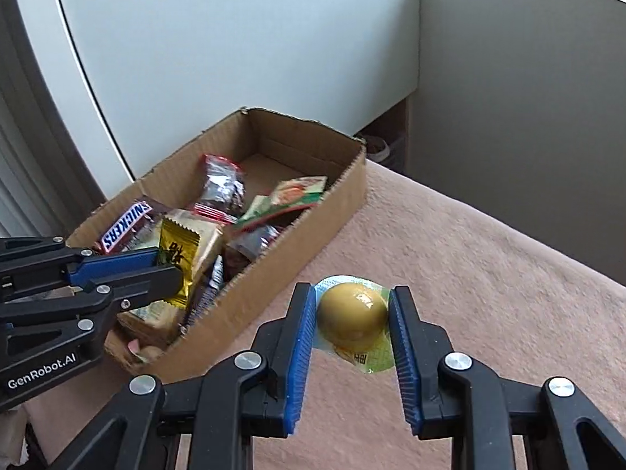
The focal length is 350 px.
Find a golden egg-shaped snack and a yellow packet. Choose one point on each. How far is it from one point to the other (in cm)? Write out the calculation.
Golden egg-shaped snack: at (350, 309), depth ≈ 10.7 cm
Yellow packet: at (177, 245), depth ≈ 16.4 cm
Offset across the image ≈ 8.9 cm
Depth offset = 16.4 - 10.7 = 5.7 cm
Straight-line distance = sqrt(offset across the image^2 + depth offset^2) = sqrt(8.9^2 + 5.7^2) = 10.6 cm
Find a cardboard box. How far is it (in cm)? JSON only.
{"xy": [275, 148], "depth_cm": 37.8}
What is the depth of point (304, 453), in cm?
17.8
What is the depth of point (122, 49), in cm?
26.7
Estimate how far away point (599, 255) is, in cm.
66.2
